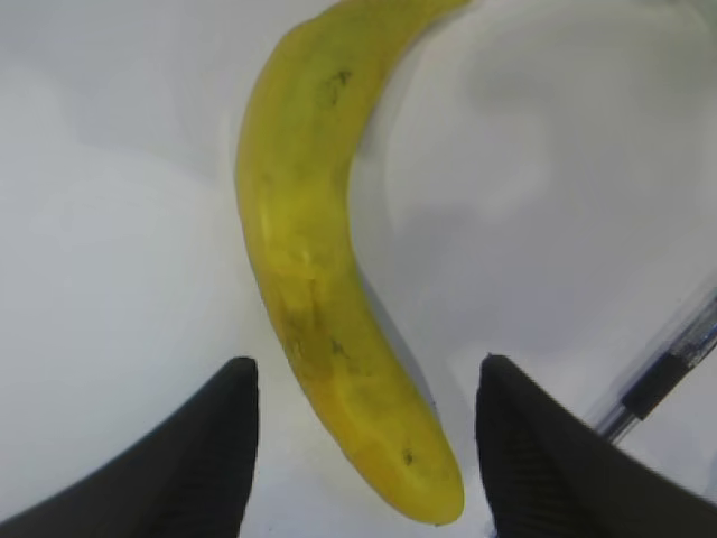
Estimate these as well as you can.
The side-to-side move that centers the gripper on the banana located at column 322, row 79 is 1.3 centimeters left.
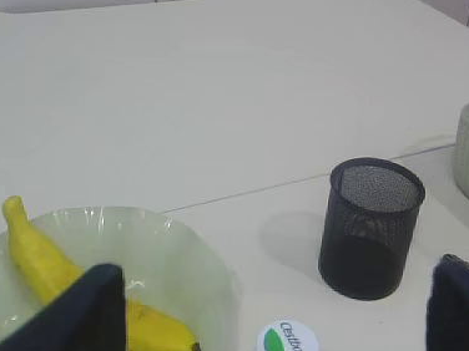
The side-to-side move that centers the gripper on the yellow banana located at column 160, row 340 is 8.1 centimeters left.
